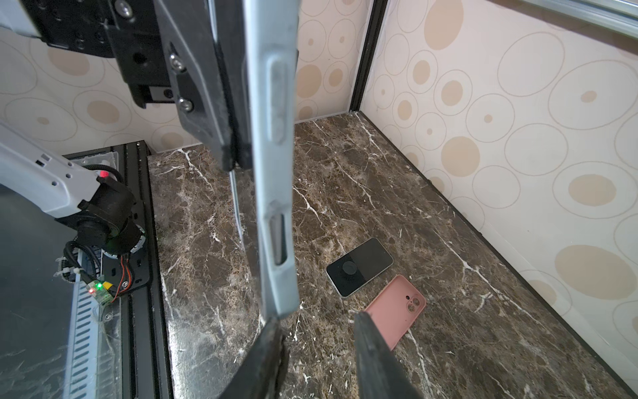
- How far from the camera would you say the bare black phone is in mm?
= 481
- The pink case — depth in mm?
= 440
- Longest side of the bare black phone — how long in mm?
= 144
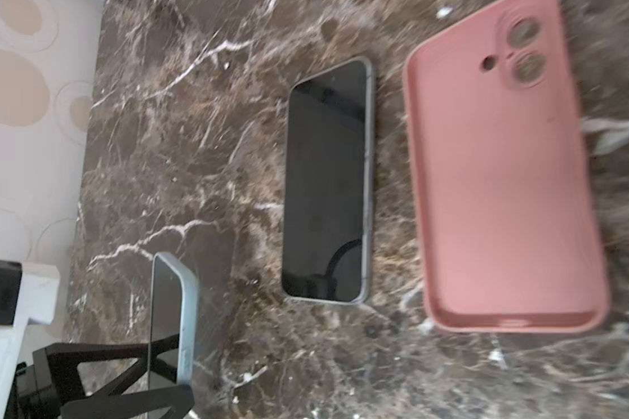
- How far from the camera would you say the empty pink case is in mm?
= 183
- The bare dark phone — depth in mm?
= 250
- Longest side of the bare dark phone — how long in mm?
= 147
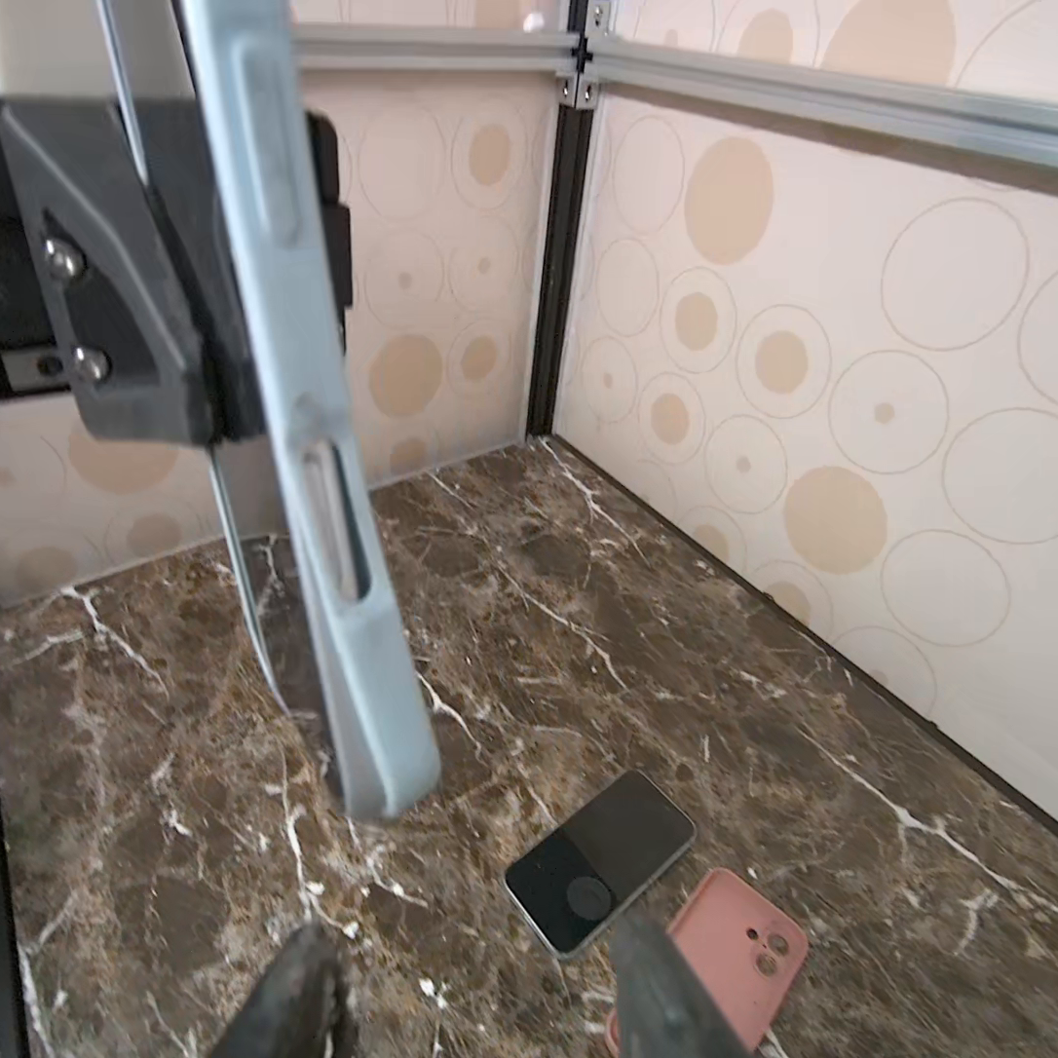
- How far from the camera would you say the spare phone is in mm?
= 476
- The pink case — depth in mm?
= 448
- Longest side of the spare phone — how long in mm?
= 144
